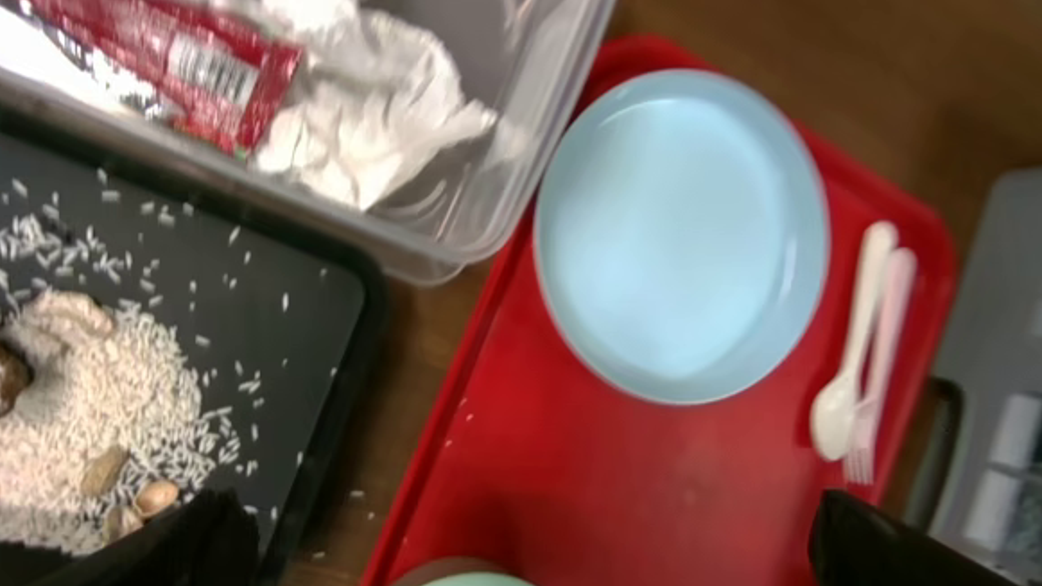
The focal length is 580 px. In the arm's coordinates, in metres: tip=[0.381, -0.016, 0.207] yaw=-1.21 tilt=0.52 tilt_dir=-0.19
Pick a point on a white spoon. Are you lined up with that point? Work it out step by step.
White spoon: pixel (833, 407)
Going straight down, the gripper lands at: (410, 369)
Gap right in the picture ≈ 0.264 m
Gap up in the picture ≈ -0.029 m
Picture right, in the arm's axes = (cos(yaw), sin(yaw)) = (cos(-1.21), sin(-1.21)) = (0.353, -0.936)
Picture up, in the arm's axes = (-sin(yaw), cos(yaw)) = (0.936, 0.353)
Move = gap right × picture right + gap up × picture up = 0.264 × (0.353, -0.936) + (-0.029) × (0.936, 0.353) = (0.066, -0.257) m
Goal = tip + move = (0.381, -0.016) + (0.066, -0.257) = (0.447, -0.273) m
Distance to move = √(0.066² + (-0.257)²) = 0.265 m
Lined up (within 0.02 m)? 0.265 ≥ 0.02, so no
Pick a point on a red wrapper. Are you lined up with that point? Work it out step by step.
Red wrapper: pixel (219, 68)
Going straight down, the gripper lands at: (410, 369)
Gap right in the picture ≈ -0.084 m
Gap up in the picture ≈ 0.131 m
Picture right, in the arm's axes = (cos(yaw), sin(yaw)) = (cos(-1.21), sin(-1.21)) = (0.353, -0.936)
Picture up, in the arm's axes = (-sin(yaw), cos(yaw)) = (0.936, 0.353)
Move = gap right × picture right + gap up × picture up = -0.084 × (0.353, -0.936) + 0.131 × (0.936, 0.353) = (0.093, 0.125) m
Goal = tip + move = (0.381, -0.016) + (0.093, 0.125) = (0.474, 0.109) m
Distance to move = √(0.093² + 0.125²) = 0.156 m
Lined up (within 0.02 m)? 0.156 ≥ 0.02, so no
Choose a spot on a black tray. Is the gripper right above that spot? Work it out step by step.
Black tray: pixel (323, 336)
Going straight down, the gripper lands at: (410, 369)
Gap right in the picture ≈ -0.044 m
Gap up in the picture ≈ 0.018 m
Picture right, in the arm's axes = (cos(yaw), sin(yaw)) = (cos(-1.21), sin(-1.21)) = (0.353, -0.936)
Picture up, in the arm's axes = (-sin(yaw), cos(yaw)) = (0.936, 0.353)
Move = gap right × picture right + gap up × picture up = -0.044 × (0.353, -0.936) + 0.018 × (0.936, 0.353) = (0.001, 0.048) m
Goal = tip + move = (0.381, -0.016) + (0.001, 0.048) = (0.382, 0.032) m
Distance to move = √(0.001² + 0.048²) = 0.048 m
Lined up (within 0.02 m)? 0.048 ≥ 0.02, so no
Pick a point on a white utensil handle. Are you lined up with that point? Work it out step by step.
White utensil handle: pixel (881, 239)
Going straight down, the gripper lands at: (410, 369)
Gap right in the picture ≈ 0.300 m
Gap up in the picture ≈ 0.080 m
Picture right, in the arm's axes = (cos(yaw), sin(yaw)) = (cos(-1.21), sin(-1.21)) = (0.353, -0.936)
Picture up, in the arm's axes = (-sin(yaw), cos(yaw)) = (0.936, 0.353)
Move = gap right × picture right + gap up × picture up = 0.300 × (0.353, -0.936) + 0.080 × (0.936, 0.353) = (0.181, -0.253) m
Goal = tip + move = (0.381, -0.016) + (0.181, -0.253) = (0.562, -0.269) m
Distance to move = √(0.181² + (-0.253)²) = 0.311 m
Lined up (within 0.02 m)? 0.311 ≥ 0.02, so no
